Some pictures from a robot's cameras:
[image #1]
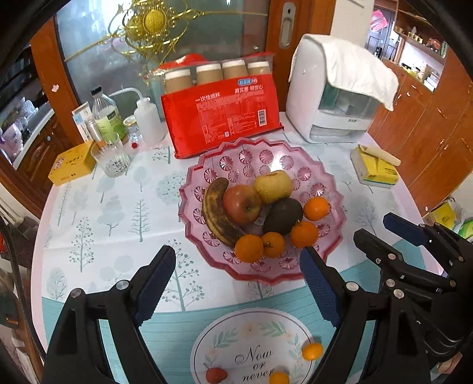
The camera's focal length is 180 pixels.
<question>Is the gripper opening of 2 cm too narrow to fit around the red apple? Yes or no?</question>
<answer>yes</answer>
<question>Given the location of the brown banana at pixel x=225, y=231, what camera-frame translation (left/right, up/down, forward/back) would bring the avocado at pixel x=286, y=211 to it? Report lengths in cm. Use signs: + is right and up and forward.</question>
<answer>[-9.6, -2.8, -2.2]</answer>
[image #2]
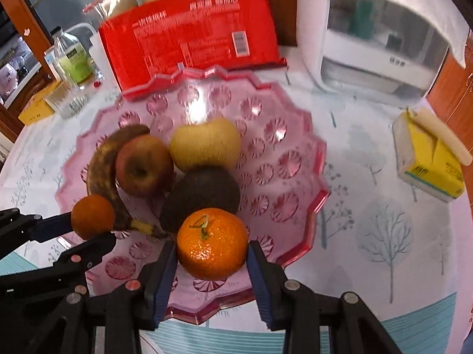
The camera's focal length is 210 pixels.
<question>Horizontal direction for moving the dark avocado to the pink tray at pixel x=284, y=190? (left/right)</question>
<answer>right</answer>
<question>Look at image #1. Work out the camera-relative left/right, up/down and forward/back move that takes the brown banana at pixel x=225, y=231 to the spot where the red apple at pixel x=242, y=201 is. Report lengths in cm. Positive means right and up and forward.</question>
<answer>[2.5, 4.3, 2.0]</answer>
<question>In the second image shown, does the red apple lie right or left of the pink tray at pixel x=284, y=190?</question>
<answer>left</answer>
